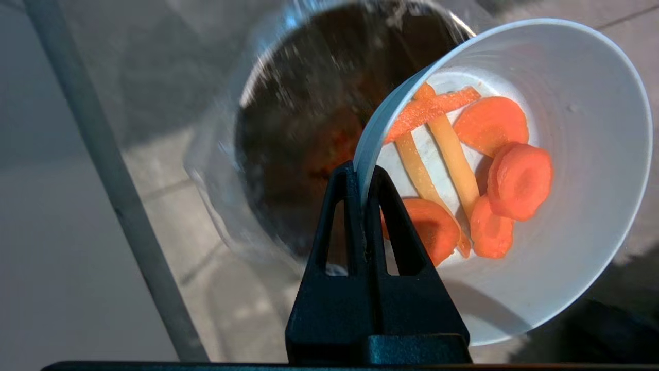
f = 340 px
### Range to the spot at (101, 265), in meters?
It's about 0.382 m away.

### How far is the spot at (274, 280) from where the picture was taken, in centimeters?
Roughly 53.2 cm from the viewpoint.

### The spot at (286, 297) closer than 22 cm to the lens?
No.

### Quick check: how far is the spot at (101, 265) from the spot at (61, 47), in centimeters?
Around 31.8 cm, point to point.

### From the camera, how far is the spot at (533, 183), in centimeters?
That's 14.8 cm.

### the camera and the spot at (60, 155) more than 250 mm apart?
Yes.

